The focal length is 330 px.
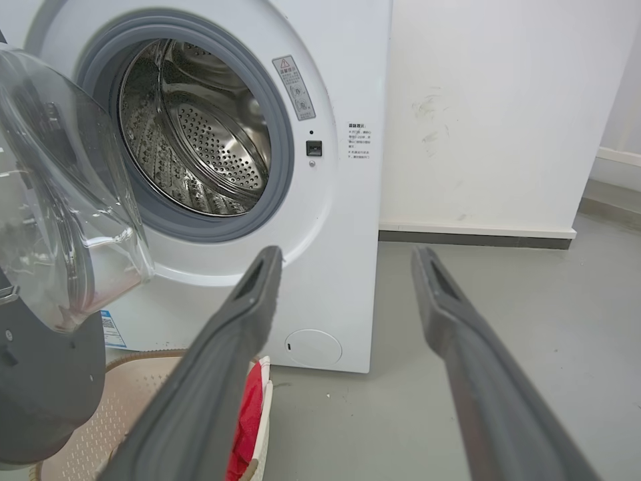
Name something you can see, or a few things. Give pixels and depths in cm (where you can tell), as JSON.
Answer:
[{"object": "washing machine", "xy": [342, 234], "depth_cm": 51.2}, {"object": "clear glass bowl", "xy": [36, 186]}]

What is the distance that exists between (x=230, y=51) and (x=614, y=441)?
2.947 feet

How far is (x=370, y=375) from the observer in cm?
70.7

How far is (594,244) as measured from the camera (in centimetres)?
110.4

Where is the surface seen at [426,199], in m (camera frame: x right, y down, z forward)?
(0.353, -0.137, 1.075)

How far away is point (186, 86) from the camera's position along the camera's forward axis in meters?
0.826

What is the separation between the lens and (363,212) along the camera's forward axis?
48.9cm

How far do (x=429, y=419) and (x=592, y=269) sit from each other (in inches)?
31.34

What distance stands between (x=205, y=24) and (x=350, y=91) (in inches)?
7.94

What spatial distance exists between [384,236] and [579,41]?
30.73 inches

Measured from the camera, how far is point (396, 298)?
3.007ft

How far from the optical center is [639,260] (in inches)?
39.62

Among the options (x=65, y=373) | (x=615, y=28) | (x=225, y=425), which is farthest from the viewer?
(x=615, y=28)

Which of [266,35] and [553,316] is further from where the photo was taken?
[553,316]

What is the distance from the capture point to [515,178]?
0.996 meters

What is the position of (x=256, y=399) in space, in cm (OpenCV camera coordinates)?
(-9.8, 24.0, 50.5)

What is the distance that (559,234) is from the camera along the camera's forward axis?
1049 millimetres
